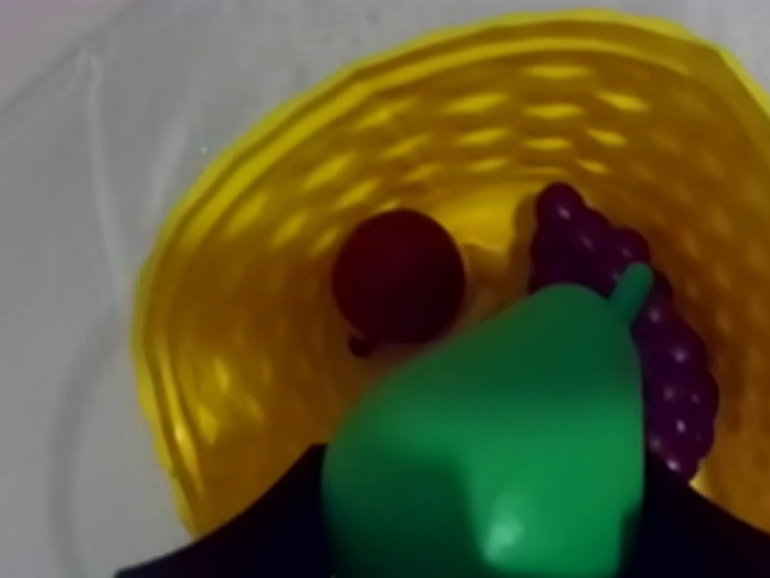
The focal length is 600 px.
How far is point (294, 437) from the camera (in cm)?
20.1
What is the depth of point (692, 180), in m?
0.176
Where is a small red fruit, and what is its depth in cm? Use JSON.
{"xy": [397, 277], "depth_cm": 21.5}
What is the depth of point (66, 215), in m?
0.296
